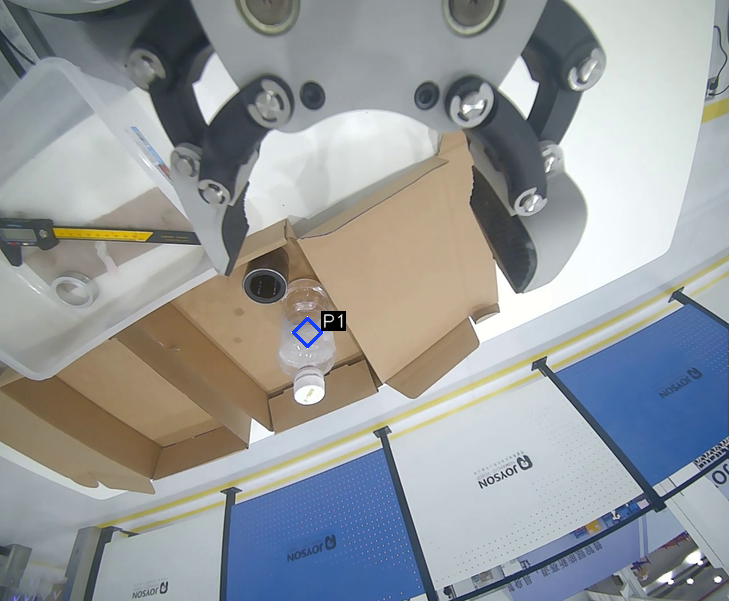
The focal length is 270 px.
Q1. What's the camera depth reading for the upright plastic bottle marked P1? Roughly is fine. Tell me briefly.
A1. Estimated at 31 cm.

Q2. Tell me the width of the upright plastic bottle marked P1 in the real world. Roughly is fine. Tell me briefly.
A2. 6 cm wide.

